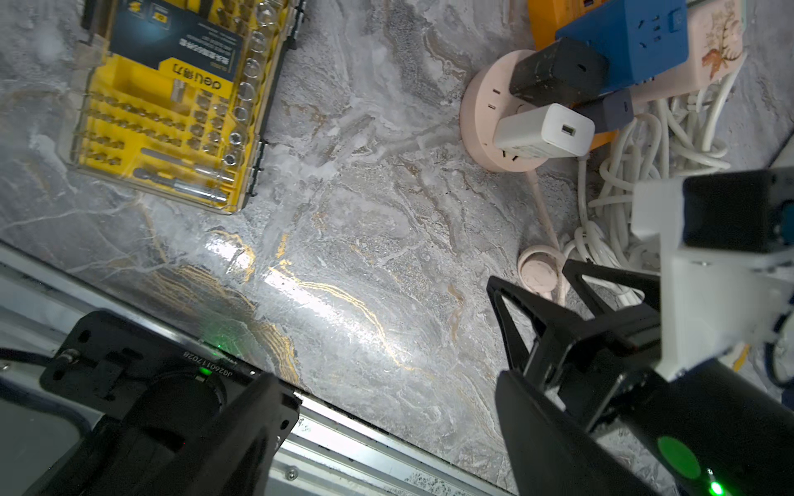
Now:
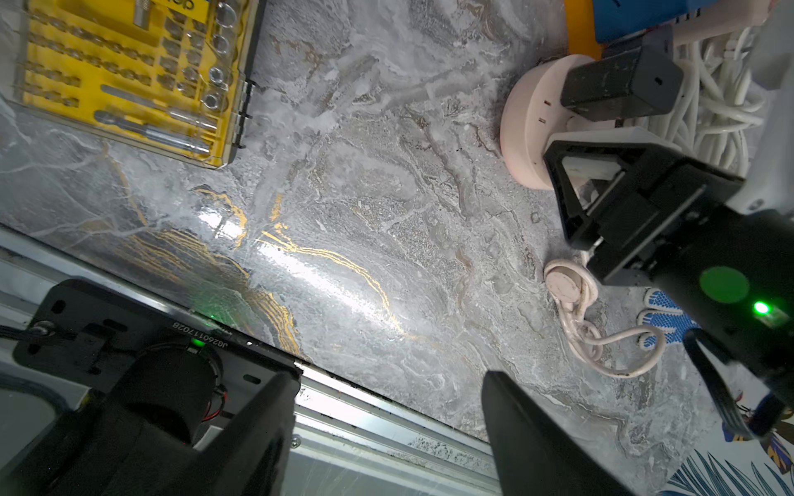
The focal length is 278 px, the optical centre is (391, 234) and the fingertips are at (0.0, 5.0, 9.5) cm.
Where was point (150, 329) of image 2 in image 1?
[163, 358]
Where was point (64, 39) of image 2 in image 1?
[114, 112]
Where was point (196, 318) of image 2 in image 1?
[205, 347]
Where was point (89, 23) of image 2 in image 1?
[136, 99]
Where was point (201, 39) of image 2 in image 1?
[224, 109]
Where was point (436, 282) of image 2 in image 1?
[430, 314]
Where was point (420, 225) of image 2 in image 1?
[413, 261]
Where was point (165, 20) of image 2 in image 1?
[196, 97]
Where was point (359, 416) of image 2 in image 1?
[356, 449]
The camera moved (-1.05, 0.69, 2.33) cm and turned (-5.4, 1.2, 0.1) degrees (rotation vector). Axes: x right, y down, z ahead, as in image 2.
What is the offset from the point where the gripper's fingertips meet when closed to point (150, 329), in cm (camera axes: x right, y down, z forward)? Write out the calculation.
In image 1: (163, 358)
Lens distortion: small, but non-square pixels can throw off triangulation
Depth ≈ 22.1 cm
Right of the camera ≈ -19.1 cm
Down from the camera ≈ 7.1 cm
Offset = (right, down, depth) - fingertips = (-19.1, 7.1, 22.1) - (0.0, 5.0, 9.5) = (-19.1, 2.1, 12.6) cm
Between the fingers? no
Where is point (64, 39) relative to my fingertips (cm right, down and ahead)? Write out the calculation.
In image 1: (114, 112)
Lens distortion: small
Corrected for the turn = (114, 112) rotated by (5.4, -1.2, -0.1) degrees = (88, 77)
Disparity in y = 77 - 39 = 38 px
Pixels from centre = 77 - 234 = -157 px
Depth = (focal length · move down - pixels from centre · move ahead) / disparity = (278 · 0.69 - (-157) · 2.33) / 38 = (191.82 - (-365.81)) / 38 = 557.63 / 38 = 14.7 cm
Right of the camera ≈ -17.4 cm
Down from the camera ≈ -9.7 cm
Offset = (right, down, depth) - fingertips = (-17.4, -9.7, 14.7) - (0.0, 5.0, 9.5) = (-17.4, -14.7, 5.2) cm
Between the fingers? no
